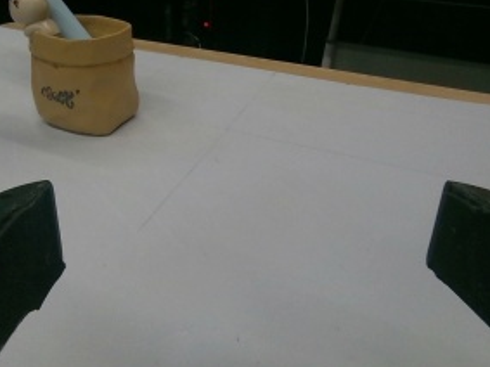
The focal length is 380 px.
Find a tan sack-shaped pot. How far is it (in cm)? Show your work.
Pixel: (83, 83)
Edges: (31, 78), (131, 73)
Span in pixels = sqrt((131 - 31)^2 + (78 - 73)^2) = 100 px
Actual span ≈ 7.7 cm
Depth = focal length * actual span / span in pixels = 380 * 7.7 / 100 = 29.3 cm
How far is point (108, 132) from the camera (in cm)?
30.2
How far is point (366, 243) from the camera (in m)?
0.21
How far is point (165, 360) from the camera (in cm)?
15.3
